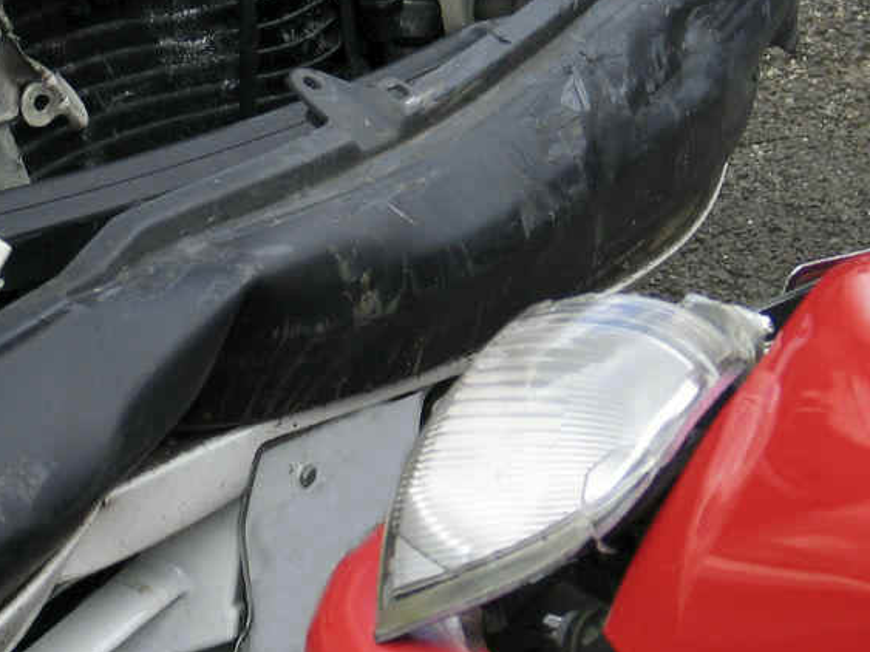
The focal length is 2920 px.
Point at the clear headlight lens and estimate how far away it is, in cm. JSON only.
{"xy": [552, 444], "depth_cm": 154.6}
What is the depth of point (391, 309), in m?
1.802
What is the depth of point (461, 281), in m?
1.832
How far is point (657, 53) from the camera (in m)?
2.002
